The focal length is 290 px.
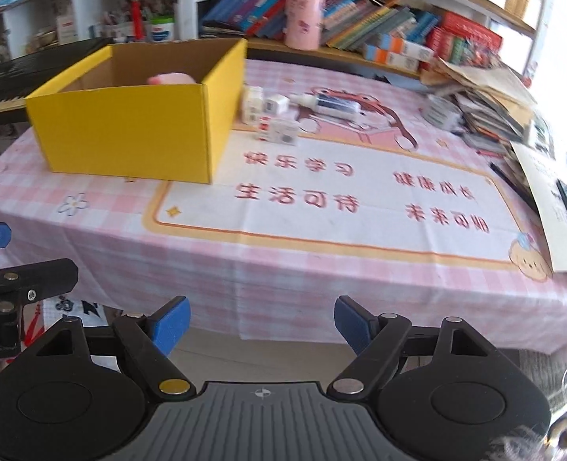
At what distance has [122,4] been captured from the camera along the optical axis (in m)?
0.677

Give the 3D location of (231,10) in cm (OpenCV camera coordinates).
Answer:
(-12.5, -58.5, 61.8)

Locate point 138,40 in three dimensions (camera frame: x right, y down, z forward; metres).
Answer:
(-0.381, -0.519, 0.607)

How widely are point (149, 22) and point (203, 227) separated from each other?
77.6 centimetres

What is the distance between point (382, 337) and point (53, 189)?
386 millimetres

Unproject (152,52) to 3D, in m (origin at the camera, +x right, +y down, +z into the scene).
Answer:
(-0.203, -0.286, 0.375)

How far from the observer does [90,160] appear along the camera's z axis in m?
0.290

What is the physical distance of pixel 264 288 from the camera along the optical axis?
0.919ft

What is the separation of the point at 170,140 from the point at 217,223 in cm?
9.7

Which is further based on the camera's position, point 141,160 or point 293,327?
point 293,327

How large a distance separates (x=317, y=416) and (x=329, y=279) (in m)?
0.218

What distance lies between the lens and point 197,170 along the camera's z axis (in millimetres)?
302

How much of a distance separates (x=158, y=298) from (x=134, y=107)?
22.0cm

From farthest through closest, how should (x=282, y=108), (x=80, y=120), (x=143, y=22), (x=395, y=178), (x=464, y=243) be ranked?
(x=143, y=22) > (x=282, y=108) > (x=395, y=178) > (x=464, y=243) > (x=80, y=120)

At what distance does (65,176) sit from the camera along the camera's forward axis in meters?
0.303

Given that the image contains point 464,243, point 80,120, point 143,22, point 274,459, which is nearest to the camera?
point 274,459

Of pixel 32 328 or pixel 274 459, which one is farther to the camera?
pixel 32 328

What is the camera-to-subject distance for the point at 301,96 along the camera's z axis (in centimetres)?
45.3

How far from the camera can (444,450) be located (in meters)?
0.035

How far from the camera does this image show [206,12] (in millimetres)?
623

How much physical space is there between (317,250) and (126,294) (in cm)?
25.1

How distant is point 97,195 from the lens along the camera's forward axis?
28.8 cm

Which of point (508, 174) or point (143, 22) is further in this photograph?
point (143, 22)
